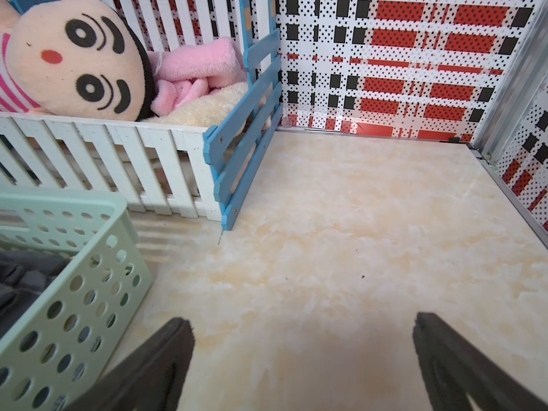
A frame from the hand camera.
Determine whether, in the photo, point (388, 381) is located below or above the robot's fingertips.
below

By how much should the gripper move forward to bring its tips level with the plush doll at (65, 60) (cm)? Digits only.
17.5

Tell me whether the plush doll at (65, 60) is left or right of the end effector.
left

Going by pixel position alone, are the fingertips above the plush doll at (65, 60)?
no

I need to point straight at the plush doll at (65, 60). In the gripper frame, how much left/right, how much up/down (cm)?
left: 20.5, up: 9.5

